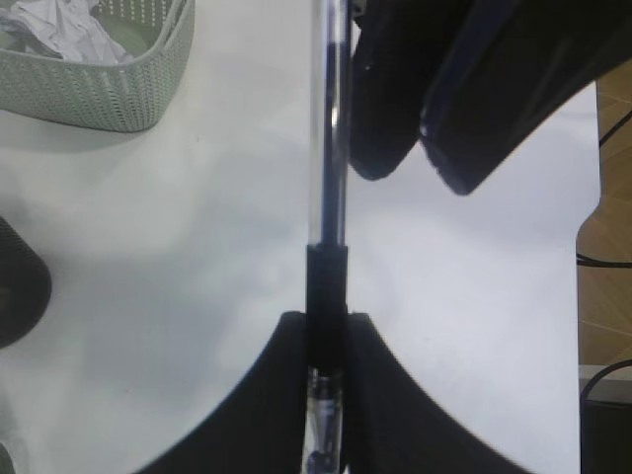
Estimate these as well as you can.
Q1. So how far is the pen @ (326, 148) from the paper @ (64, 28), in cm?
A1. roughly 35.2 centimeters

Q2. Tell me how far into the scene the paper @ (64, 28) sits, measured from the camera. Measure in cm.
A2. roughly 37.4 centimeters

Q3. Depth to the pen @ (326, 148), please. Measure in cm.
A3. roughly 11.0 centimeters

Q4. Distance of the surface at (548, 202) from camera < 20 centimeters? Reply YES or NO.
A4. NO

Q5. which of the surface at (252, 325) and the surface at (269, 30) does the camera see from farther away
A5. the surface at (269, 30)

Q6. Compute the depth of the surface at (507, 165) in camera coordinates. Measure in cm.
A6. roughly 45.6 centimeters

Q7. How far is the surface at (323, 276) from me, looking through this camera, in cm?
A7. roughly 11.0 centimeters

